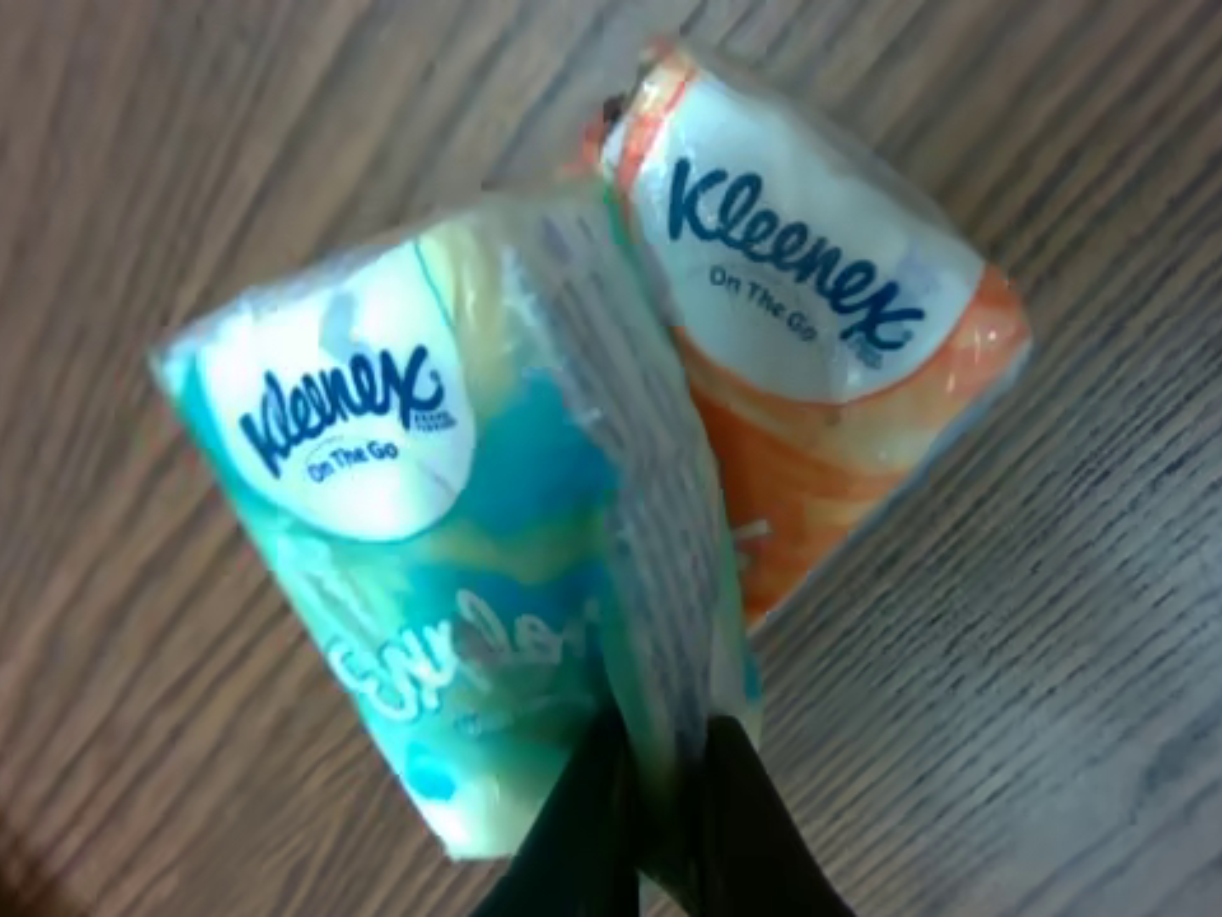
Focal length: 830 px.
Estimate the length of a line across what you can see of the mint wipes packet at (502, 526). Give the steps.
Real span ≈ 4.7 cm
Opposite edges: (299, 611), (703, 443)
Apparent span = √((703 − 299)² + (611 − 443)²) = 438 px
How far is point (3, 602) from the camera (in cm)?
15.8
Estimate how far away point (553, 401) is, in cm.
7.4
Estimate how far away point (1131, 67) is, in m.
0.100
